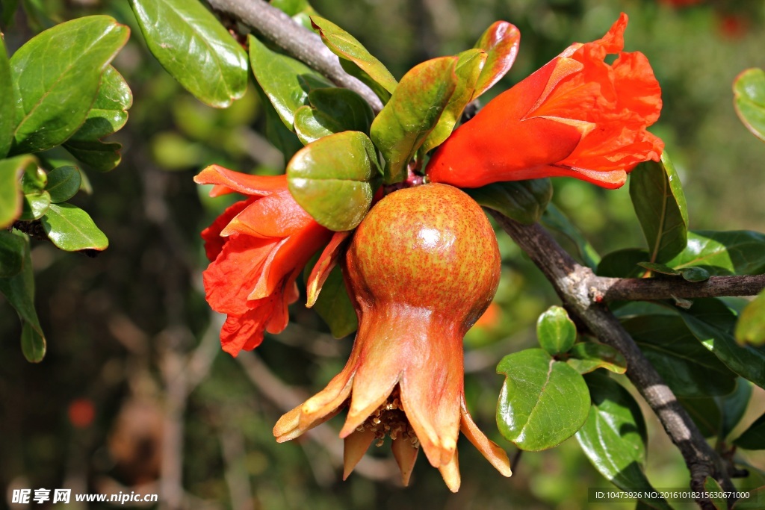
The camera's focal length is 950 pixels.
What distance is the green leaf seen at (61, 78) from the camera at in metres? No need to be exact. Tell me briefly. Roughly 0.19 meters.
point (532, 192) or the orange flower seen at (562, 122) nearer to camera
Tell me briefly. Looks like the orange flower seen at (562, 122).
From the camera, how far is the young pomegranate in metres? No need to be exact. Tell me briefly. Looks like 0.19 meters.
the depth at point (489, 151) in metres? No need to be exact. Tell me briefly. Roughly 0.20 meters.
